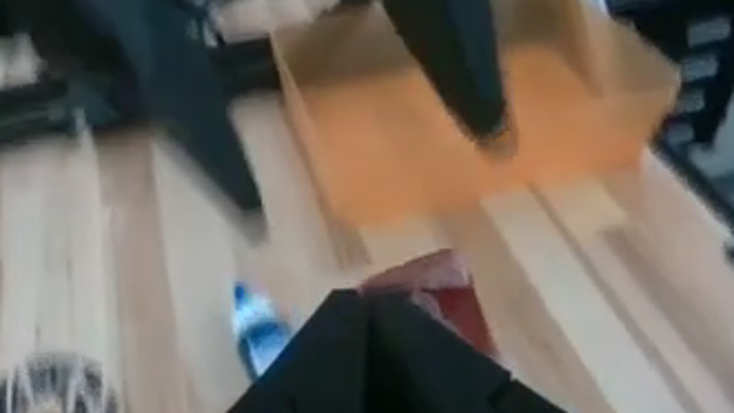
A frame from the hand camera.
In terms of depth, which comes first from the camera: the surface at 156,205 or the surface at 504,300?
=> The surface at 504,300
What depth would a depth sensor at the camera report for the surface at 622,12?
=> 68.4 cm
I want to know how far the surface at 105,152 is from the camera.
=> 57.3 cm
